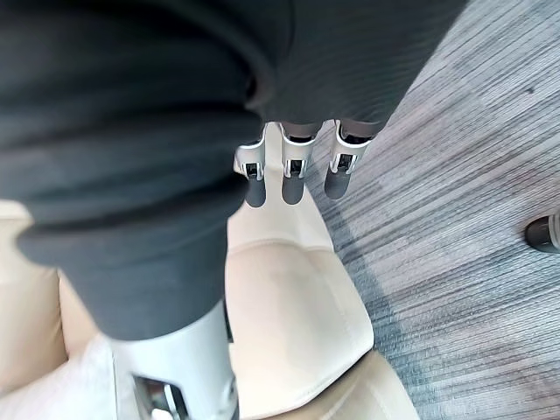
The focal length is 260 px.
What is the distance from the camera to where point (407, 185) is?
55.8 centimetres

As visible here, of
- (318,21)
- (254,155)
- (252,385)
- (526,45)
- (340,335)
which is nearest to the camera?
(318,21)

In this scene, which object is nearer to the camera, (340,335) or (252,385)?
(252,385)

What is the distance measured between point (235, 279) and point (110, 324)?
282 mm

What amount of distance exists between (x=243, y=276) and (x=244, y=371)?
108 millimetres

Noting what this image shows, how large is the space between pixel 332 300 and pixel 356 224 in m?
0.247

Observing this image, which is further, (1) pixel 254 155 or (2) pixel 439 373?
(2) pixel 439 373

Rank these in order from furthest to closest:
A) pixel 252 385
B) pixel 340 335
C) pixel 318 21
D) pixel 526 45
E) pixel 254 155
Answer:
pixel 526 45 → pixel 340 335 → pixel 252 385 → pixel 254 155 → pixel 318 21

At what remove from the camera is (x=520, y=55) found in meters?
0.468

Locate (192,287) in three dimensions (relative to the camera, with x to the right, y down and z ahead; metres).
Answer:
(-0.019, 0.015, 0.061)

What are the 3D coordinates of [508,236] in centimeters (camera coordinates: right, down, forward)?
(41.3, 2.6, 46.1)

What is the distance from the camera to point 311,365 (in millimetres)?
316

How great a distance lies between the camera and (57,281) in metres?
0.661

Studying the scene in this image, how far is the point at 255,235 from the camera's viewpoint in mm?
372

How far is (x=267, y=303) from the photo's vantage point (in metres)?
0.330

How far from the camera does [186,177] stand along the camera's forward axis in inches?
2.08

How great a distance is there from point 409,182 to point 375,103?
53.9 cm

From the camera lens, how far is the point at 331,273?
46.6 centimetres

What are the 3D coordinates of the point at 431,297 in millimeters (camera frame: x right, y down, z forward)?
(310, 149, 517)

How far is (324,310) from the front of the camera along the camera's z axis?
15.28 inches

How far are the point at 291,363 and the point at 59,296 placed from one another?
650 millimetres

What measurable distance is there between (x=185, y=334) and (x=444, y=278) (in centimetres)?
57.1
